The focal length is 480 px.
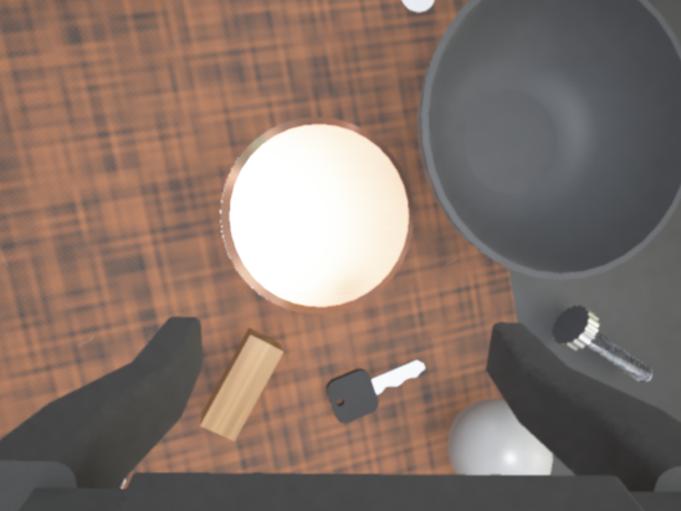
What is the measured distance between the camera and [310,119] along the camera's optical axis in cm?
20.5

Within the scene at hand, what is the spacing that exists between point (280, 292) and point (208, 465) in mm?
101

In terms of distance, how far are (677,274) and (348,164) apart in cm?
21.9

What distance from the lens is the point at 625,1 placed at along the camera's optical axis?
0.222m

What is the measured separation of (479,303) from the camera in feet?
0.861

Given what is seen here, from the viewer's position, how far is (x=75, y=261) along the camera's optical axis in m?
0.216

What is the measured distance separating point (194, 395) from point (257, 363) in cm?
3.9

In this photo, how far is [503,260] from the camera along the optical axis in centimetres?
21.1

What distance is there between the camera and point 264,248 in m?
0.200

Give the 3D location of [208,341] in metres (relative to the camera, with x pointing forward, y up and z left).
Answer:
(0.231, -0.042, 0.064)

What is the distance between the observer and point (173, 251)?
226 millimetres

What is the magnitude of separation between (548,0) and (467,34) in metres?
0.041

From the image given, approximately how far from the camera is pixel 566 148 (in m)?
0.264

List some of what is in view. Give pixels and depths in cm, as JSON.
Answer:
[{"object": "bowl", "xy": [558, 122], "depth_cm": 26.2}, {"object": "can", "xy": [317, 215], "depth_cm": 20.5}, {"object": "bolt", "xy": [584, 332], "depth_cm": 25.1}, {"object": "block", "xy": [241, 384], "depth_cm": 22.0}, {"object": "ball", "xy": [495, 443], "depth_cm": 22.2}, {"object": "key", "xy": [365, 389], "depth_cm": 24.7}]

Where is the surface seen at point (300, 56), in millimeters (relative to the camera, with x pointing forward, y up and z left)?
(234, 96, 20)

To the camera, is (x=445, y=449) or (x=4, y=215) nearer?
(x=4, y=215)
